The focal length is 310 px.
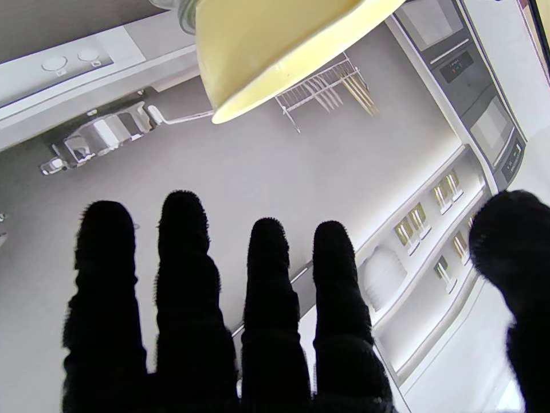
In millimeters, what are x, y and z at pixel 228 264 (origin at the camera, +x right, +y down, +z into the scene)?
(-65, 80, 435)

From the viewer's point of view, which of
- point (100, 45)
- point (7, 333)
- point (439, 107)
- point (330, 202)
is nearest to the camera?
point (7, 333)

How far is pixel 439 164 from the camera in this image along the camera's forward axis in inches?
27.90

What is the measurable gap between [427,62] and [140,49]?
2.144 feet

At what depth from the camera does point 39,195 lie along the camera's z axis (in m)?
0.351

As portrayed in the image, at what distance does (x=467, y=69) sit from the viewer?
0.851m

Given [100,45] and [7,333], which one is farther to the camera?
[100,45]

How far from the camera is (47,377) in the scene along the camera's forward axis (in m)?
0.328

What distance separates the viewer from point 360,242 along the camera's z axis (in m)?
0.556

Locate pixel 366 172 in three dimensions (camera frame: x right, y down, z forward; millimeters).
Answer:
(165, -62, 585)

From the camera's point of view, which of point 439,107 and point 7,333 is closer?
point 7,333

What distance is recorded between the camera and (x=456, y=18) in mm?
871

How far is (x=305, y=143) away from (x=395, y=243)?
0.257 m

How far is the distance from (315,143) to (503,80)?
851mm

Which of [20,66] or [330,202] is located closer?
[20,66]

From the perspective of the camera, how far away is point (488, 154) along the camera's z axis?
835mm

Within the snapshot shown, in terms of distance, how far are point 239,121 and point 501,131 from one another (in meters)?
0.778

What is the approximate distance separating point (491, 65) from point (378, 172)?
718mm

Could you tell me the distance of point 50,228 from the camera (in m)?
0.351

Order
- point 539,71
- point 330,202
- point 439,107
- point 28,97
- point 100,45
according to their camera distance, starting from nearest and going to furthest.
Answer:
point 28,97
point 100,45
point 330,202
point 439,107
point 539,71

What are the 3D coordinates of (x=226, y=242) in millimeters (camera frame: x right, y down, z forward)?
(-69, 50, 437)

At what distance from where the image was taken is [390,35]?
69.1 cm

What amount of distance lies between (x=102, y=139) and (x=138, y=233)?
0.431 ft
